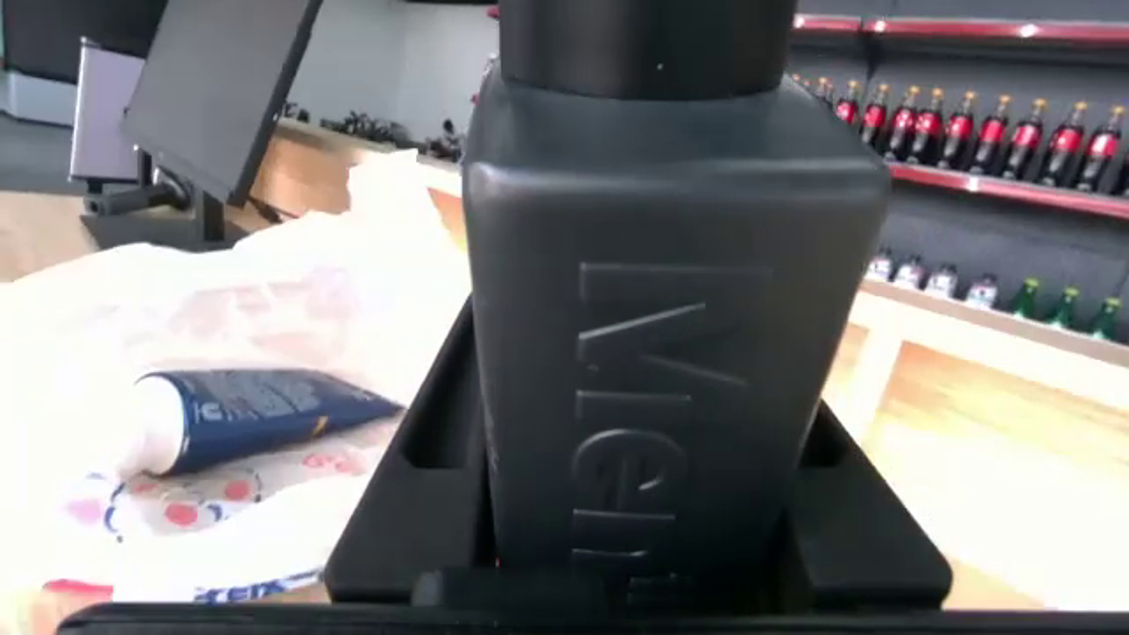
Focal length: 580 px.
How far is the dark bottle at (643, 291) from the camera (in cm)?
5.7
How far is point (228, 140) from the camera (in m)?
0.606
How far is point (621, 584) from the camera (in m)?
0.081
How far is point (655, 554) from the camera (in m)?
0.077
